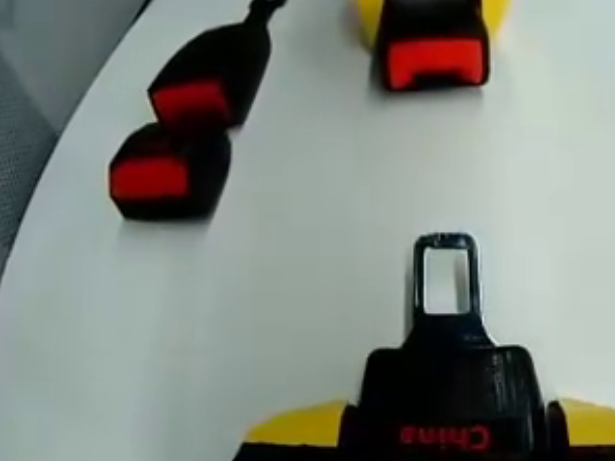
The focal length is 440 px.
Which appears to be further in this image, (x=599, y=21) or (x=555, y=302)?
(x=599, y=21)

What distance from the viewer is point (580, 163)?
15.7cm

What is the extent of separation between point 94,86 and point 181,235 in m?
0.200

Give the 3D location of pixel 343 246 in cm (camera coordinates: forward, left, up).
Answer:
(16.7, -1.4, -0.6)

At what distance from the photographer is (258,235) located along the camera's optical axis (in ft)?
0.596

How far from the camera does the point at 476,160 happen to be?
172 millimetres

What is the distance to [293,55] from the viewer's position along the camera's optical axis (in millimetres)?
251

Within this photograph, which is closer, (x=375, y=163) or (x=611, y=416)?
(x=611, y=416)

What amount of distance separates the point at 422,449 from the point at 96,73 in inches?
15.24

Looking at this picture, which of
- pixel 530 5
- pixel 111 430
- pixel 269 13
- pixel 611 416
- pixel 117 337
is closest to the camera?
pixel 611 416

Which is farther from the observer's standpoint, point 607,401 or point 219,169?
point 219,169

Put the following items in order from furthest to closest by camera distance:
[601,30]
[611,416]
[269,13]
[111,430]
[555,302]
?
1. [269,13]
2. [601,30]
3. [111,430]
4. [555,302]
5. [611,416]

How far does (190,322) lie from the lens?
168mm

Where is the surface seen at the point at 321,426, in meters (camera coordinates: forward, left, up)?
(0.096, -0.001, -0.045)

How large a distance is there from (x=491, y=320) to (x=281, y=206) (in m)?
0.097

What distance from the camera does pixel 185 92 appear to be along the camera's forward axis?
0.677 ft

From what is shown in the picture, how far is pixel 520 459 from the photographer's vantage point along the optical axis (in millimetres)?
87

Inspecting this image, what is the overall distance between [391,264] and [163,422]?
10.5 cm

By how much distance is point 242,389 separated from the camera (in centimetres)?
14.7

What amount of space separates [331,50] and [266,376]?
0.185m

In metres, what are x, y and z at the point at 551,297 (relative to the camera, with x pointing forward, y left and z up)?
(0.132, -0.082, -0.024)

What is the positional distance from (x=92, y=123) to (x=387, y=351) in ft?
0.845

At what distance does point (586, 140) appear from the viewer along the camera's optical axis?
163 mm
